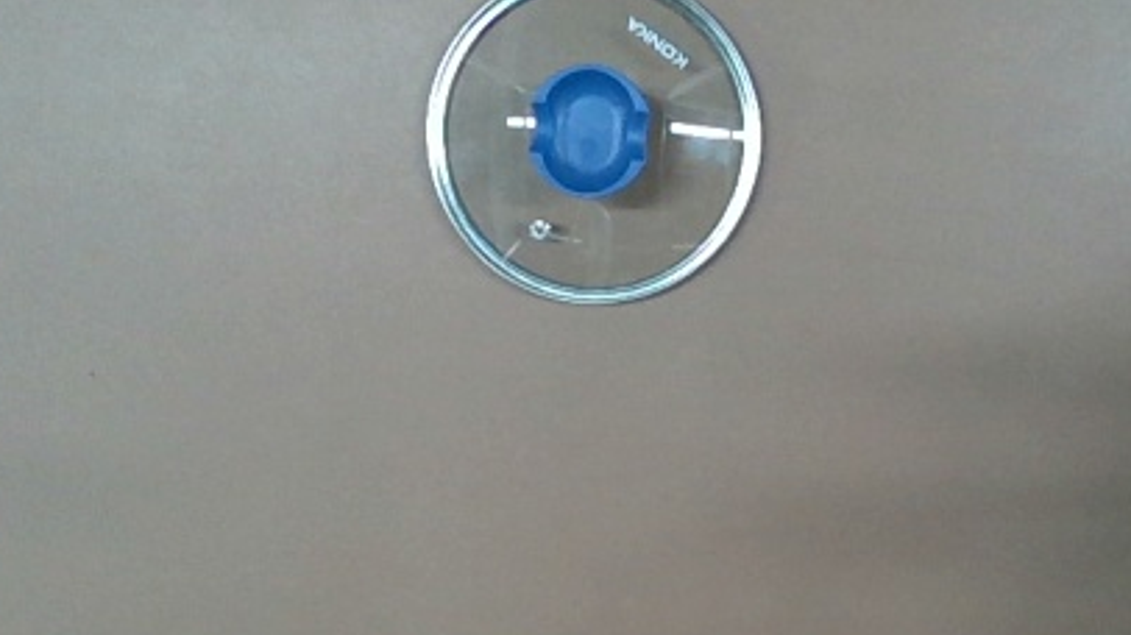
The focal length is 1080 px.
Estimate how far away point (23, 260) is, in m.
0.57
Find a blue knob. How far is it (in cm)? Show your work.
Location: (589, 146)
Opposite edges: (586, 196), (594, 66)
Size in the image = √((594 − 586)² + (196 − 66)²) = 130 px
Real size ≈ 6.1 cm
Distance from the camera = focal length × real size / size in the image = 1080 × 6.1 / 130 = 50.7 cm
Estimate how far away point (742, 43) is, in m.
0.56
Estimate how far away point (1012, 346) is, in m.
0.58
